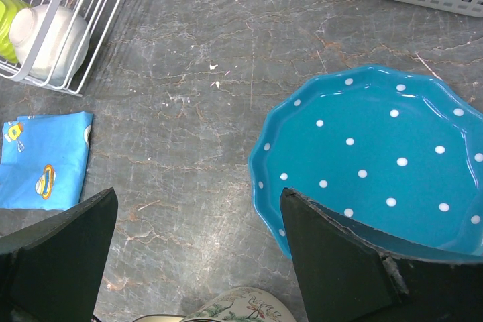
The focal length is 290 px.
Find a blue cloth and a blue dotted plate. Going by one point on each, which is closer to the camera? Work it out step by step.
Blue cloth: pixel (35, 181), depth ≈ 42.6 cm
Blue dotted plate: pixel (371, 142), depth ≈ 26.7 cm
Compare the depths: 26.7 < 42.6
Answer: blue dotted plate
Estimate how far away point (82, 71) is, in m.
0.455
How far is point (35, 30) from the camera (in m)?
0.380
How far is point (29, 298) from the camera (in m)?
0.074
